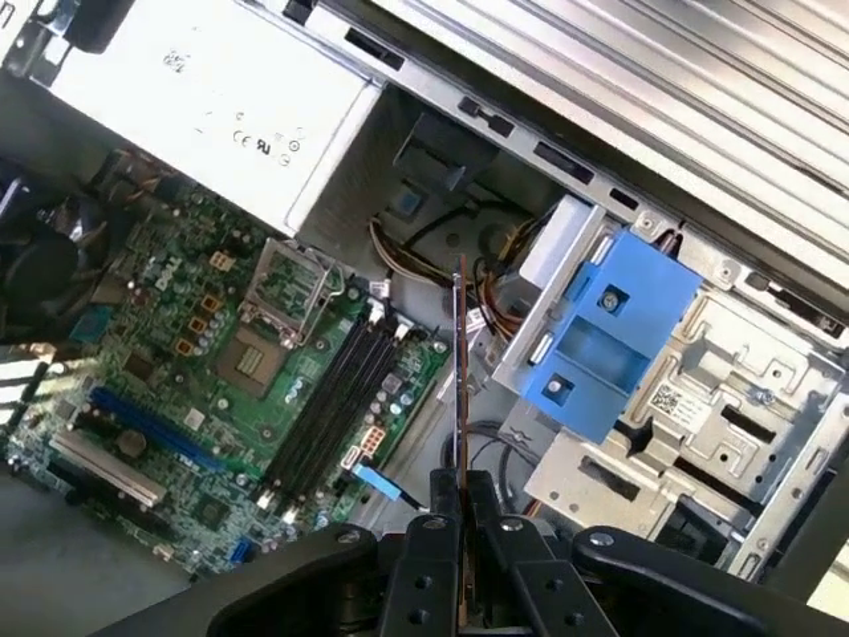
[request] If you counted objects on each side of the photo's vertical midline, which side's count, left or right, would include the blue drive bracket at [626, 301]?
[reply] right
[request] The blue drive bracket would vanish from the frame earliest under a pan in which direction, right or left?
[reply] left
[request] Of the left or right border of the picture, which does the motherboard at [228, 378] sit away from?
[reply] right
